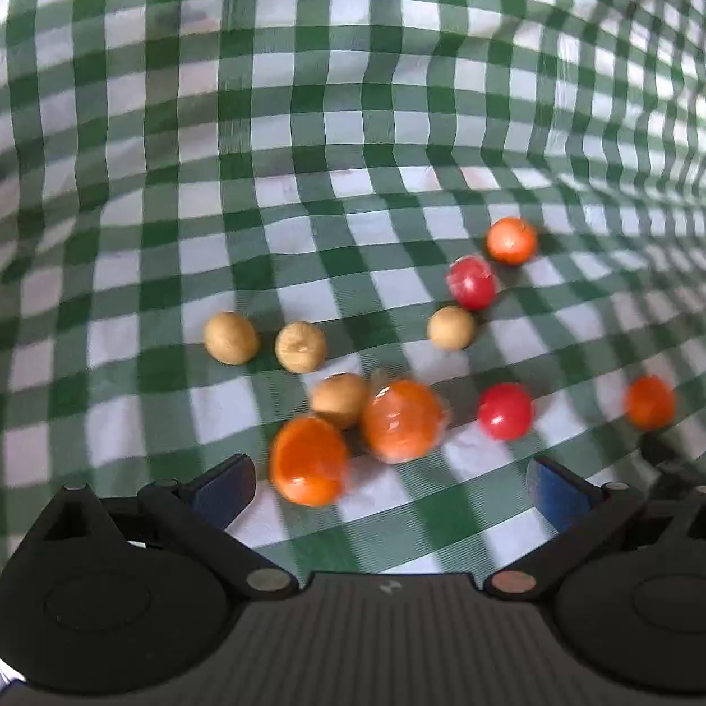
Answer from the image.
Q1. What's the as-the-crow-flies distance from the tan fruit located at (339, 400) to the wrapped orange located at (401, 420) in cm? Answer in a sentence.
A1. The distance from the tan fruit to the wrapped orange is 3.1 cm.

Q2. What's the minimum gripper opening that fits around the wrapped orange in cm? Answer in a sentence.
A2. The width of the wrapped orange is 3.8 cm.

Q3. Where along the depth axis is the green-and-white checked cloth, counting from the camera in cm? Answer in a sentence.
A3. Along the camera's viewing axis, the green-and-white checked cloth is 31.0 cm out.

